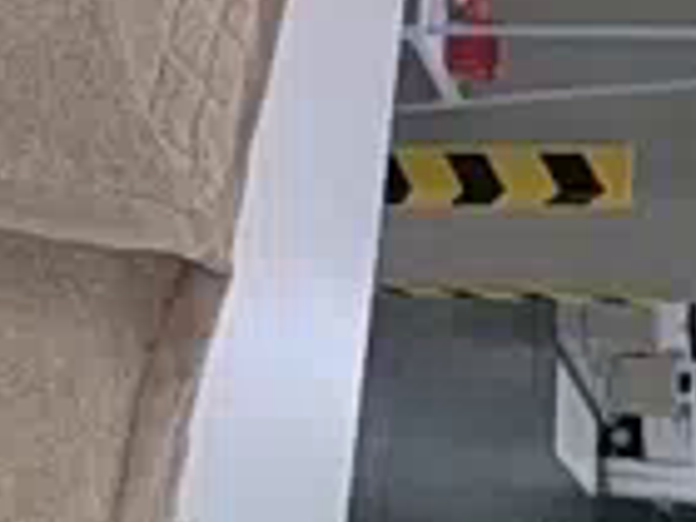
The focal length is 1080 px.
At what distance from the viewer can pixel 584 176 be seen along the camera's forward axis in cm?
216.9

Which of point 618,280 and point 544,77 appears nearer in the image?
point 544,77

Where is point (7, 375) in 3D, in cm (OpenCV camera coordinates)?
(-8.8, 3.0, 27.5)

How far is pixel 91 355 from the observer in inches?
12.33

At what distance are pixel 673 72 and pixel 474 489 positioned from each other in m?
2.856

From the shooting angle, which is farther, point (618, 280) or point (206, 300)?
point (618, 280)

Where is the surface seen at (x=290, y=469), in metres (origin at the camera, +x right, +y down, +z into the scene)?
(-0.027, 0.089, 0.482)

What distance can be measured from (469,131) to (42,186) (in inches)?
78.88

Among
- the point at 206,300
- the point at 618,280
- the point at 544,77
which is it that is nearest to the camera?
the point at 206,300

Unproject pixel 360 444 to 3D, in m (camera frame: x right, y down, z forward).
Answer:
(0.020, 0.530, 3.283)

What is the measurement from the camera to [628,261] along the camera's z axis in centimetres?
253.2

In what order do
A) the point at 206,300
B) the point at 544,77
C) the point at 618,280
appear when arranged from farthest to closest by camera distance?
the point at 618,280, the point at 544,77, the point at 206,300

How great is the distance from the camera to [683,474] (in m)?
8.858

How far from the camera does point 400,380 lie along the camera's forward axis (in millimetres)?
3647

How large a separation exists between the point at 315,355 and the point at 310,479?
0.055 m

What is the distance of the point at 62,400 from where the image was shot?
299 mm

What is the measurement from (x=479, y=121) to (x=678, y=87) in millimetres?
392

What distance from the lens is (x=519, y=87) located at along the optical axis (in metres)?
2.233

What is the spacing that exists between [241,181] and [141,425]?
4.14 inches

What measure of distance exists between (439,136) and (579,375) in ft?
18.061

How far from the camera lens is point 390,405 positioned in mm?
3569

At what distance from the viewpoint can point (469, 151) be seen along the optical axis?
223.9cm
